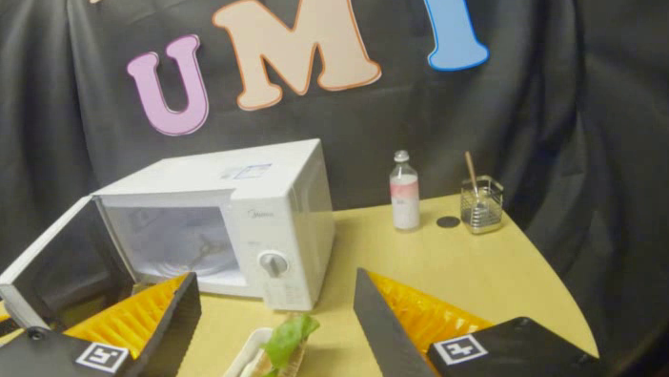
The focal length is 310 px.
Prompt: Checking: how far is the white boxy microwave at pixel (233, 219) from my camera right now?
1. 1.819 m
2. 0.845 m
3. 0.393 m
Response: 3. 0.393 m

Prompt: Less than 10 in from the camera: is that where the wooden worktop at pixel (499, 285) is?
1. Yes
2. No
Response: 2. No

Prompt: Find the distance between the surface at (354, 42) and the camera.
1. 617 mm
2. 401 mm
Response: 1. 617 mm

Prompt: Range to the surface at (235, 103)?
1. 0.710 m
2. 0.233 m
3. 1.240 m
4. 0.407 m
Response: 1. 0.710 m

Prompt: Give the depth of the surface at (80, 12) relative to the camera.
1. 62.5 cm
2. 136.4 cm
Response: 1. 62.5 cm

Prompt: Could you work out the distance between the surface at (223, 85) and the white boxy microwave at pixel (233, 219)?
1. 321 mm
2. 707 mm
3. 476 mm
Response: 3. 476 mm

